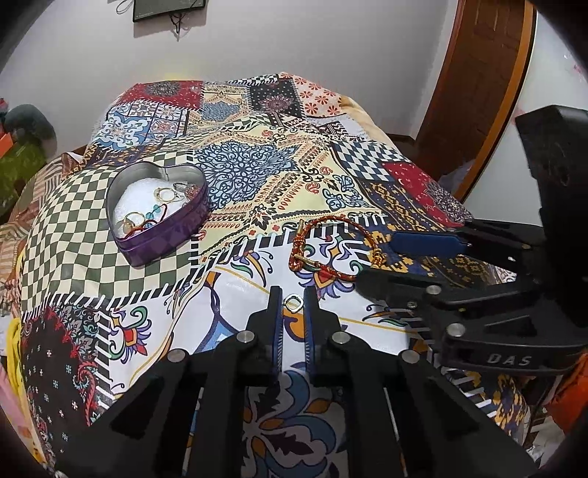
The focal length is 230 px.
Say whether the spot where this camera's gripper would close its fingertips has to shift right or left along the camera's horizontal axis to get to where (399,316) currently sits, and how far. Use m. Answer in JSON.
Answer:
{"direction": "right", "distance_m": 0.062}

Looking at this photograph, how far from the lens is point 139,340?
0.107 meters

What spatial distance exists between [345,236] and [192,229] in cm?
12.7

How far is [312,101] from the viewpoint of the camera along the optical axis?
1.902 ft

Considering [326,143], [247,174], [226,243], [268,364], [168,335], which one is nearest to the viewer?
[268,364]

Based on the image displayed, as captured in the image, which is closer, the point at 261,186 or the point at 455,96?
the point at 261,186

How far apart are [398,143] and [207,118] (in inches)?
77.38

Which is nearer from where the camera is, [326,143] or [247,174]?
[247,174]

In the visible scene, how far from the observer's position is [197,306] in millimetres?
116

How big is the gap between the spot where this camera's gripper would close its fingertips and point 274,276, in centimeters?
1.6

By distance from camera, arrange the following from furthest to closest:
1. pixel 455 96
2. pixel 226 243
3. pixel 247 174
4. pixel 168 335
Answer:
pixel 455 96
pixel 247 174
pixel 226 243
pixel 168 335

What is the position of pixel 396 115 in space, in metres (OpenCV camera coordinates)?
(0.926, -1.101, 1.687)

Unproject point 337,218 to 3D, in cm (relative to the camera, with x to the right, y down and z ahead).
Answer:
(3.4, -1.5, 17.6)

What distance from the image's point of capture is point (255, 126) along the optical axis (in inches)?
12.48

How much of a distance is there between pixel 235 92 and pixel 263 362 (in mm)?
713

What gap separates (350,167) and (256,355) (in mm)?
241

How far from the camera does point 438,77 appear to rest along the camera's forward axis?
4.329 feet

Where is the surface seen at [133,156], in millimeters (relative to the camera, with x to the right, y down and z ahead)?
(-243, -121, 262)

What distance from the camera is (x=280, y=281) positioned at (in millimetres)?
131

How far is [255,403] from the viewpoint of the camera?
0.079 m

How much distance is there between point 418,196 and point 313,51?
1385mm

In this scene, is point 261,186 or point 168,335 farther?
point 261,186

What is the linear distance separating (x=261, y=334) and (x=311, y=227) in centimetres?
9.7

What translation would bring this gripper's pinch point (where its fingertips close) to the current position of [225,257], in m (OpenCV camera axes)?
(-0.044, -0.022, 0.011)

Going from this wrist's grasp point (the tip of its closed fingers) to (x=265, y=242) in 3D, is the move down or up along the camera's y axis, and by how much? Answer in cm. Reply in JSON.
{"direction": "up", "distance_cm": 3.1}

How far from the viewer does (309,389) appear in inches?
3.41

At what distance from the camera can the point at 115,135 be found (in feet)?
1.021
